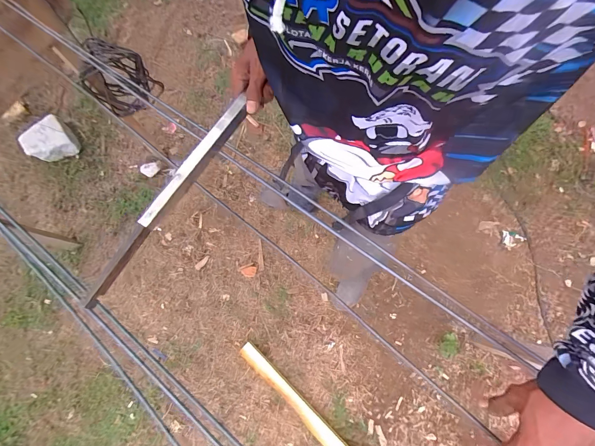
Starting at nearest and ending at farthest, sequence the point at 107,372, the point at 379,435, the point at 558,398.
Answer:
the point at 558,398
the point at 379,435
the point at 107,372

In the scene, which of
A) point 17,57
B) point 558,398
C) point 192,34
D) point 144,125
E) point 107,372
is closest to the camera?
point 558,398

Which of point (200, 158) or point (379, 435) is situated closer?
point (200, 158)

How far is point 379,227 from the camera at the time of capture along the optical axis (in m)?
0.561

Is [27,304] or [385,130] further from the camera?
[27,304]

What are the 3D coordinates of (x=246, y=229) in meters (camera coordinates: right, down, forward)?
(-0.231, 0.030, 1.342)

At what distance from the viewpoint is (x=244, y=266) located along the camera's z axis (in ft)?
4.261

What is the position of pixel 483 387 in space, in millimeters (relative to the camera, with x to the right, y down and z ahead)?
(689, 611, 1110)

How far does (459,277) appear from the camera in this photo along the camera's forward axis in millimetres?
1203

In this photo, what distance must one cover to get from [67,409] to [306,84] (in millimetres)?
1500

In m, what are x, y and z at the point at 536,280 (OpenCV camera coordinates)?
(0.974, 0.234, 1.222)

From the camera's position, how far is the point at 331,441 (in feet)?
3.422

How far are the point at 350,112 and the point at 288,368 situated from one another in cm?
108.4

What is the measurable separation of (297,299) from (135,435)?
78.6 cm

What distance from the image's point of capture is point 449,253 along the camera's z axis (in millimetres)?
1234

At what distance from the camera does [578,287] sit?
1211mm

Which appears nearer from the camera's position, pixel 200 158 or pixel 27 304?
pixel 200 158

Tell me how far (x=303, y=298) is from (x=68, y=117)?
145.1cm

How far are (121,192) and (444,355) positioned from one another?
1.551 metres

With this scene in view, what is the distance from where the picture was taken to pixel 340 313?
122.0cm

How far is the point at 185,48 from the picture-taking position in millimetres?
1589

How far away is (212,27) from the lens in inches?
63.57

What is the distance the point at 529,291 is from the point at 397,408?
0.708 m
